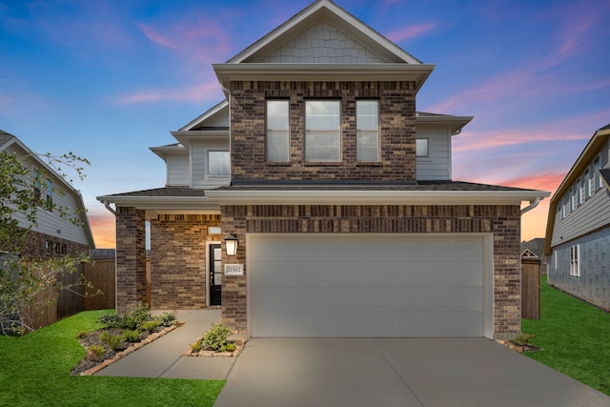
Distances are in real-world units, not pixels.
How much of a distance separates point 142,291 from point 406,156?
8.45 m

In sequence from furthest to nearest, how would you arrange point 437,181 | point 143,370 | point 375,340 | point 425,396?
point 437,181
point 375,340
point 143,370
point 425,396

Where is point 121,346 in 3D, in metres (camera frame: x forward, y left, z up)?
(8.32, 3.82, -2.98)

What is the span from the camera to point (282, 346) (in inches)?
325

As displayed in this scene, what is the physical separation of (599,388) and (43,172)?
350 inches

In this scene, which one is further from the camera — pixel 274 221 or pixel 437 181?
pixel 437 181

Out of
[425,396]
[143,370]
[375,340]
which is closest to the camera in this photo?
[425,396]

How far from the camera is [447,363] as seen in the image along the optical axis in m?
7.13

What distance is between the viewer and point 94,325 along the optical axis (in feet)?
35.4

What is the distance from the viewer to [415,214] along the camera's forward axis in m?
8.93

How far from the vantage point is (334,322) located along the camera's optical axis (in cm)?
898

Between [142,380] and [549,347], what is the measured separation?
809 cm

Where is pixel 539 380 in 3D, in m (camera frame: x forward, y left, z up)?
(6.30, -3.71, -2.80)

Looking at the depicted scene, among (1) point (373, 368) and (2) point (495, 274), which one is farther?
(2) point (495, 274)

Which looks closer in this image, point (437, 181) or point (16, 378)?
point (16, 378)

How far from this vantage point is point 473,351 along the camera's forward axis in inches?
312

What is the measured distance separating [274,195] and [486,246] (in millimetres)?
4920

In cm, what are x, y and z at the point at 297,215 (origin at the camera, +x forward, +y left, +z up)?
(888, 16, -28)

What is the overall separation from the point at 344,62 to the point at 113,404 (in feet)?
29.7

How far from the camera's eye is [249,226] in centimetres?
888

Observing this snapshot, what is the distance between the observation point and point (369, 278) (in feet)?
29.7

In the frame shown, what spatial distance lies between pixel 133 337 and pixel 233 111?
18.7 feet

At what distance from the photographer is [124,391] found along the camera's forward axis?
578 cm
